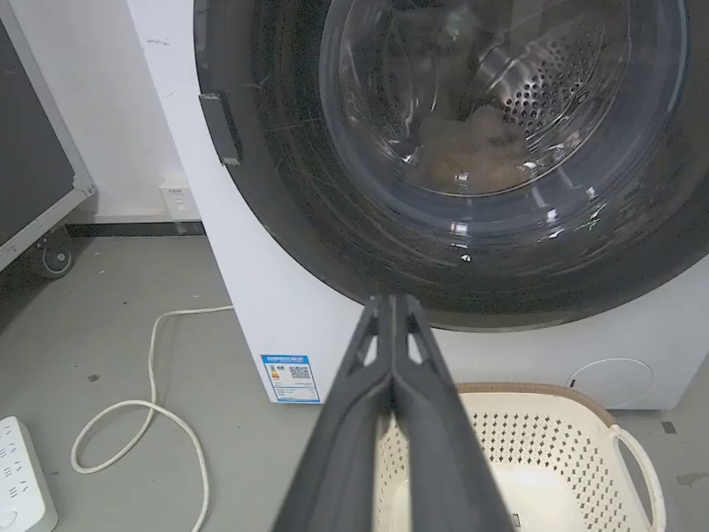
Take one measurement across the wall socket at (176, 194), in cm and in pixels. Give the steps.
Actual size: about 10.2 cm
Opposite edges: (171, 180), (187, 220)
Size in the image = sqrt((187 - 171)^2 + (220 - 180)^2) = 43 px
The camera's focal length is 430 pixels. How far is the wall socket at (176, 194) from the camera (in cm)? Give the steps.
Distance = focal length * actual size / size in the image = 430 * 10.2 / 43 = 102.0 cm
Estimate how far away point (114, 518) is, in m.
0.569
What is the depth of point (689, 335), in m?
0.534
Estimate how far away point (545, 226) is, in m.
0.432
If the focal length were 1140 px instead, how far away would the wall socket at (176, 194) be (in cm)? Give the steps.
Distance = focal length * actual size / size in the image = 1140 * 10.2 / 43 = 270.4 cm
